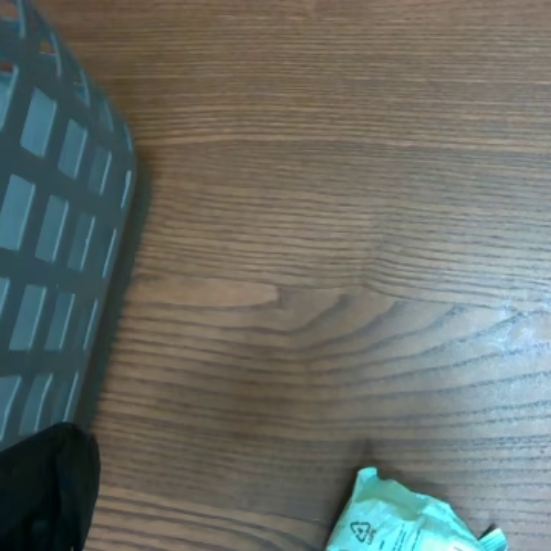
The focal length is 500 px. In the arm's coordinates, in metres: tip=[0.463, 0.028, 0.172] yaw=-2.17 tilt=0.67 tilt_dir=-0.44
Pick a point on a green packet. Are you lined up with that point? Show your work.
Green packet: at (394, 519)
Spot straight below the gripper: (368, 405)
Offset right in the image ≈ 0.013 m
Offset up in the image ≈ -0.051 m
Image right, in the arm's axes = (cos(yaw), sin(yaw)) = (cos(-2.17), sin(-2.17)) = (-0.564, -0.826)
Image up, in the arm's axes = (-sin(yaw), cos(yaw)) = (0.826, -0.564)
Move = offset right × image right + offset up × image up = 0.013 × (-0.564, -0.826) + (-0.051) × (0.826, -0.564) = (-0.049, 0.018) m
Target = tip + move = (0.463, 0.028) + (-0.049, 0.018) = (0.414, 0.046) m
Length of the move = √((-0.049)² + 0.018²) = 0.052 m
Lined up (within 0.02 m)? 0.052 ≥ 0.02, so no
